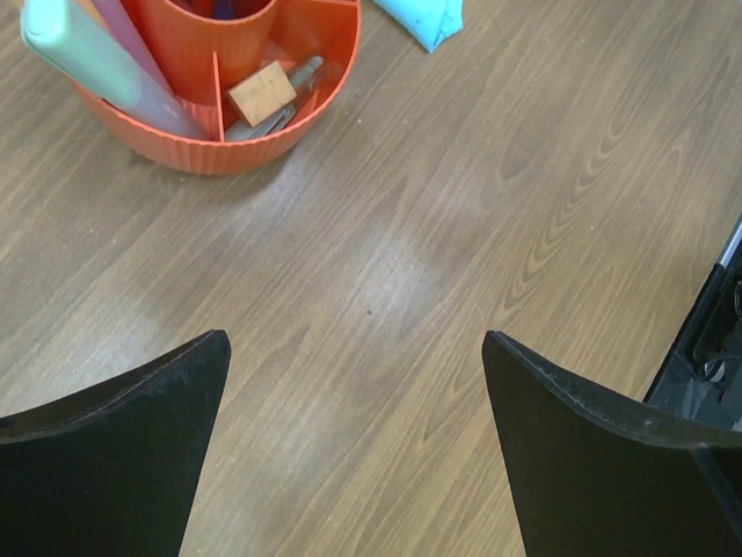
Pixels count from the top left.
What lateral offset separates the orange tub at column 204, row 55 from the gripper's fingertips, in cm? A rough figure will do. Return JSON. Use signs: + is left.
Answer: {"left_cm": 7}
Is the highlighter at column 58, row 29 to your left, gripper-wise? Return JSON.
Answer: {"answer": true}
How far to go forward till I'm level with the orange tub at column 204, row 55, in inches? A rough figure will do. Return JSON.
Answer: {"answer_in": 5}
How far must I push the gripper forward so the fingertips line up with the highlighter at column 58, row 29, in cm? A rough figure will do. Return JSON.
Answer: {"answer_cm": 8}
